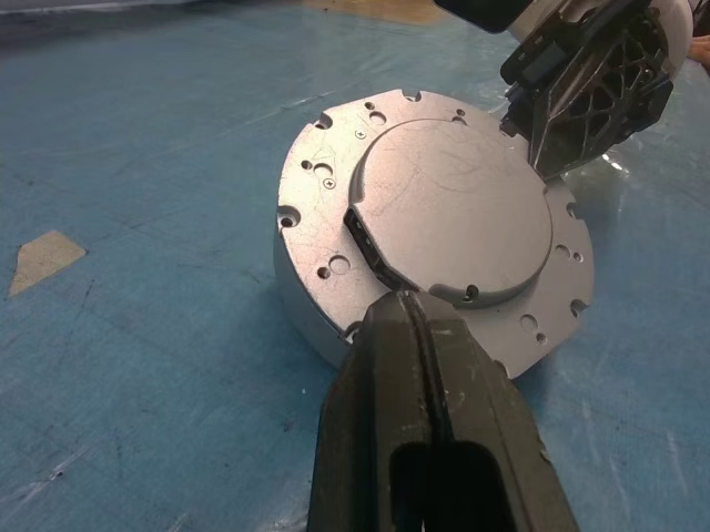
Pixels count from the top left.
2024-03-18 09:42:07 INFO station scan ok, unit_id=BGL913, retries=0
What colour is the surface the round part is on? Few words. Blue, with scuffs
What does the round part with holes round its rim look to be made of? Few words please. Silvery metal
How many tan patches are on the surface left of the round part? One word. One
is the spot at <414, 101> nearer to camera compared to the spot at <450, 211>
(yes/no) No
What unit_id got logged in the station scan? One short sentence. The logged unit_id is BGL913.
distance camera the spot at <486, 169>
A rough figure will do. 13 cm.
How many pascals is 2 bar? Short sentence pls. 2 bar is 200,000 pascals.
